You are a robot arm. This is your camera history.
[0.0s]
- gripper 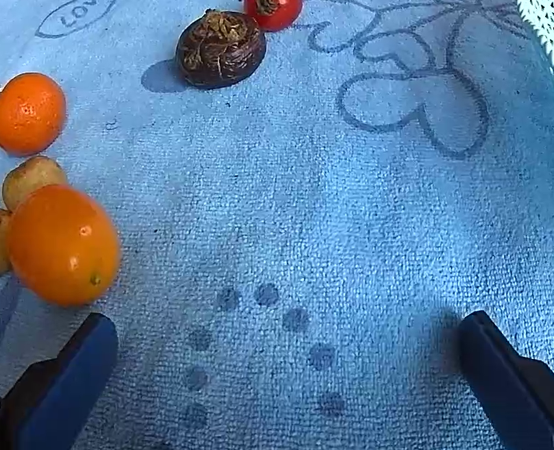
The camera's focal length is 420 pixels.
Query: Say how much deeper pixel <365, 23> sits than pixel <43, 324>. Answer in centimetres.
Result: approximately 6.2 centimeters
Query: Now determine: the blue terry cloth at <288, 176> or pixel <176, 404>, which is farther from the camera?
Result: the blue terry cloth at <288, 176>
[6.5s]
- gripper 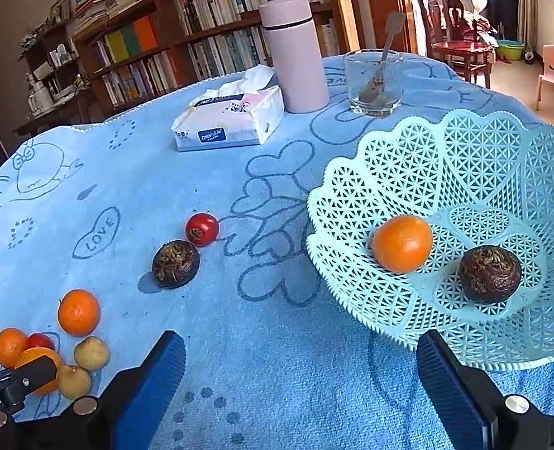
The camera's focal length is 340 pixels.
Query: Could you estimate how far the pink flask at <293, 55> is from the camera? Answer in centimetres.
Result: approximately 40.0 centimeters
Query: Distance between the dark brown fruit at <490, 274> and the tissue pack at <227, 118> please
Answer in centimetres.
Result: approximately 32.4 centimeters
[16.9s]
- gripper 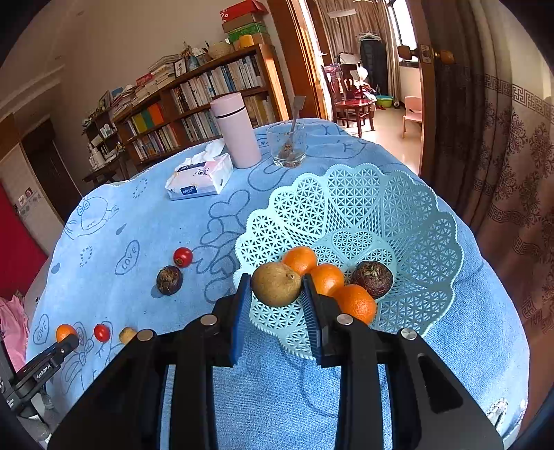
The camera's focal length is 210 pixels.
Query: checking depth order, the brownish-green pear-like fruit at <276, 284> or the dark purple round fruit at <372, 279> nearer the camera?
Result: the brownish-green pear-like fruit
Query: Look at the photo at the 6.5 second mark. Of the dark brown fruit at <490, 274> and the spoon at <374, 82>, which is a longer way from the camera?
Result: the spoon
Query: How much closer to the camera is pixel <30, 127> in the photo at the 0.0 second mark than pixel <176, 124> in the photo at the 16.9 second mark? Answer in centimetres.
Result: 122.3 centimeters
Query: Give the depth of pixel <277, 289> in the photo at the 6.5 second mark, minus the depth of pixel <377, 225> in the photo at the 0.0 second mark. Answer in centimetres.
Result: 10.2 centimeters
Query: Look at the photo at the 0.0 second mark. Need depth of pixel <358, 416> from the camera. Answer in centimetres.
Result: approximately 9.9 centimeters
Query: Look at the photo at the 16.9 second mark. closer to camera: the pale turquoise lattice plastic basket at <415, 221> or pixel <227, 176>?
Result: the pale turquoise lattice plastic basket at <415, 221>
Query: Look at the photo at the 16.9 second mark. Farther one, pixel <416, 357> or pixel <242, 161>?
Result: pixel <242, 161>
